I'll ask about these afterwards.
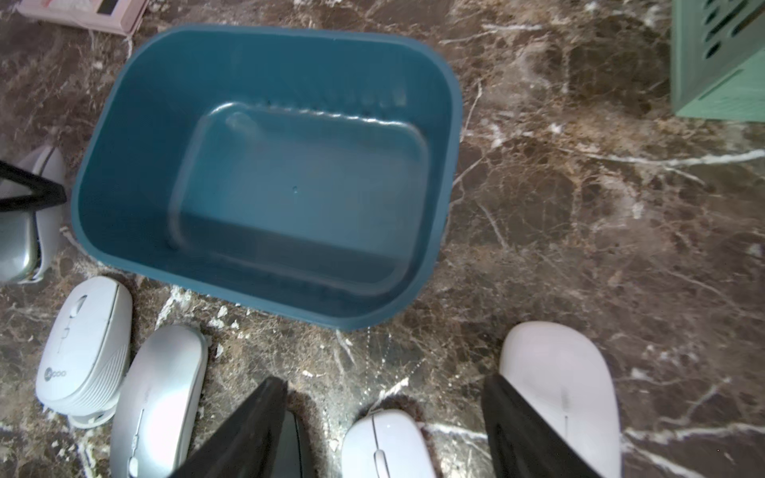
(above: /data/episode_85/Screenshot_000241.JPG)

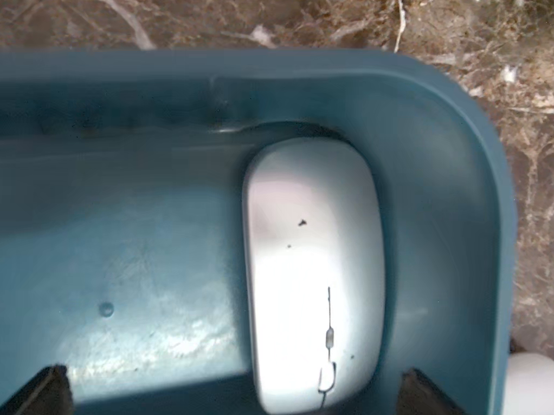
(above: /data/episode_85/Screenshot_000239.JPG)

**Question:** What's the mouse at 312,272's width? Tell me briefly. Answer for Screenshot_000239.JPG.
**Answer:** Around 5.5 centimeters across.

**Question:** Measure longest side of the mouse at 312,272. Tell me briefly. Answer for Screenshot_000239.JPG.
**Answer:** 9.7 centimeters or so.

